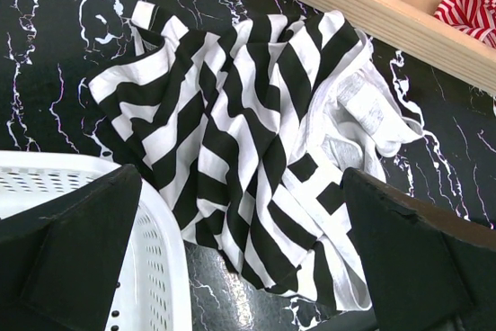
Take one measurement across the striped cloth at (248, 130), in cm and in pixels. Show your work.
True span: about 21.6 cm
Edges: (214, 246), (282, 15)
Span in the image = sqrt((282 - 214)^2 + (246 - 15)^2) = 241 px
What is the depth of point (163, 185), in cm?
26.9
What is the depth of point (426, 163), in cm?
39.1
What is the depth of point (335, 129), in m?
0.331
